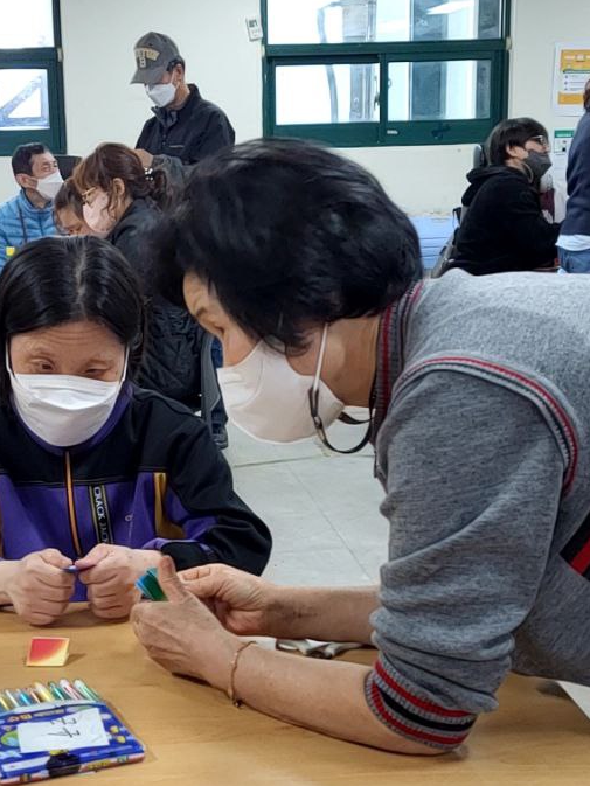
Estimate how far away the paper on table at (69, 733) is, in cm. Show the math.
Edge pixels: (17, 738), (105, 725)
True span ≈ 9.1 cm
Apparent span = √((105 − 17)² + (738 − 725)²) = 89 px
Focal length ≈ 1220 px
Distance = focal length × true span / apparent span = 1220 × 9.1 / 89 = 124.7 cm
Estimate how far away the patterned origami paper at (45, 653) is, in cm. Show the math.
Edge pixels: (27, 652), (69, 652)
True span ≈ 5.2 cm
Apparent span = 69 − 27 = 42 px
Distance = focal length × true span / apparent span = 1220 × 5.2 / 42 = 151.0 cm
